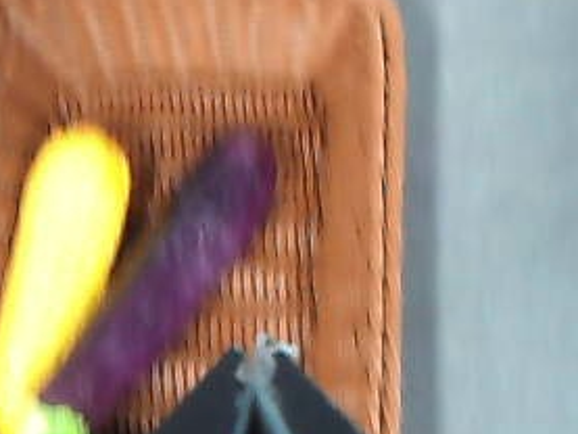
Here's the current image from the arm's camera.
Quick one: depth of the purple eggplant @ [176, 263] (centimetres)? 38.0 cm.
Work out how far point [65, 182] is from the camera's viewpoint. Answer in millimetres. It's about 388 mm away.
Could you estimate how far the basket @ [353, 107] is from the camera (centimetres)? I'd estimate 41.9 cm.
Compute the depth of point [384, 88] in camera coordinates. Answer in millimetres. I'd estimate 402 mm.
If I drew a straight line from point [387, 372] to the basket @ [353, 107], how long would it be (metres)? Around 0.121 m.
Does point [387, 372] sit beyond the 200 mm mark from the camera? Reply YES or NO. YES
